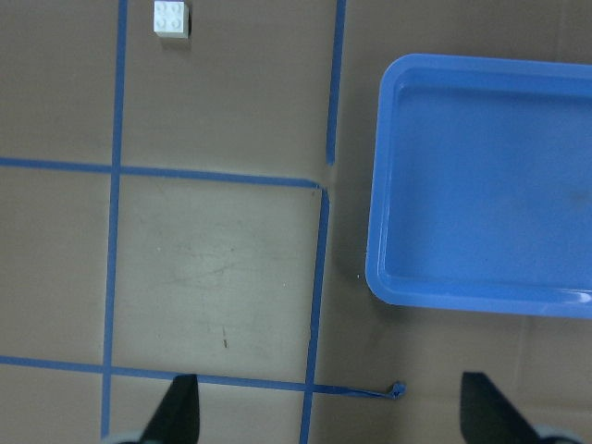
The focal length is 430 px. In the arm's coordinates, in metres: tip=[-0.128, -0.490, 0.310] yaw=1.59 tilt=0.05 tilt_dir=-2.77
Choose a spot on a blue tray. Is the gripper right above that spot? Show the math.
Blue tray: at (482, 210)
Spot straight below the gripper: (316, 253)
Error right in the image ≈ 0.187 m
Error up in the image ≈ 0.045 m
Image right, in the arm's axes = (cos(yaw), sin(yaw)) = (cos(1.59), sin(1.59)) = (-0.019, 1.000)
Image up, in the arm's axes = (-sin(yaw), cos(yaw)) = (-1.000, -0.019)
Move = error right * image right + error up * image up = 0.187 * (-0.019, 1.000) + 0.045 * (-1.000, -0.019) = (-0.049, 0.186) m
Target = tip + move = (-0.128, -0.490) + (-0.049, 0.186) = (-0.177, -0.304) m
Distance to move = sqrt((-0.049)^2 + 0.186^2) = 0.192 m
Lined up (within 0.02 m)? 0.192 >= 0.02, so no
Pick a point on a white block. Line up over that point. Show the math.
White block: at (171, 14)
Spot straight below the gripper: (316, 253)
Error right in the image ≈ -0.149 m
Error up in the image ≈ 0.262 m
Image right, in the arm's axes = (cos(yaw), sin(yaw)) = (cos(1.59), sin(1.59)) = (-0.019, 1.000)
Image up, in the arm's axes = (-sin(yaw), cos(yaw)) = (-1.000, -0.019)
Move = error right * image right + error up * image up = -0.149 * (-0.019, 1.000) + 0.262 * (-1.000, -0.019) = (-0.259, -0.154) m
Target = tip + move = (-0.128, -0.490) + (-0.259, -0.154) = (-0.387, -0.644) m
Distance to move = sqrt((-0.259)^2 + (-0.154)^2) = 0.301 m
Lined up to begin with (within 0.02 m)? 0.301 >= 0.02, so no
